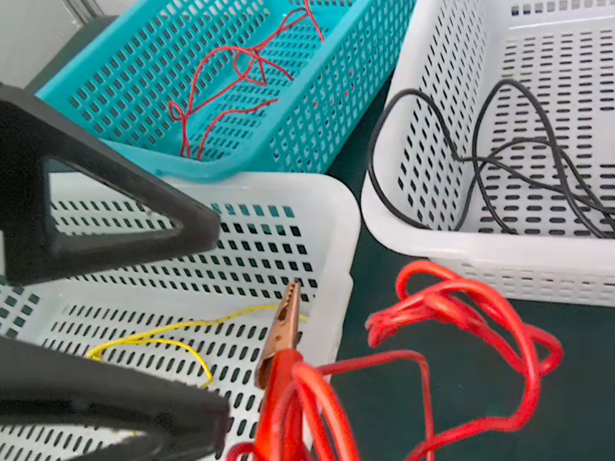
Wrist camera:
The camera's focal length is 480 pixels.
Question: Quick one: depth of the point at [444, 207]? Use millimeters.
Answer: Approx. 322mm.

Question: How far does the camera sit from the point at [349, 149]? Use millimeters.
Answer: Approx. 448mm.

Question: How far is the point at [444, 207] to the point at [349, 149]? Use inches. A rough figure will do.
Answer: Approx. 6in.

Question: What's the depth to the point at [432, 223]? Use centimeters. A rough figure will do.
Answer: Approx. 30cm.

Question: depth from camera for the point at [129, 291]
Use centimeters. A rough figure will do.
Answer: Approx. 42cm.

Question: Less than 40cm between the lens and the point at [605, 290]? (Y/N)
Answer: Y.

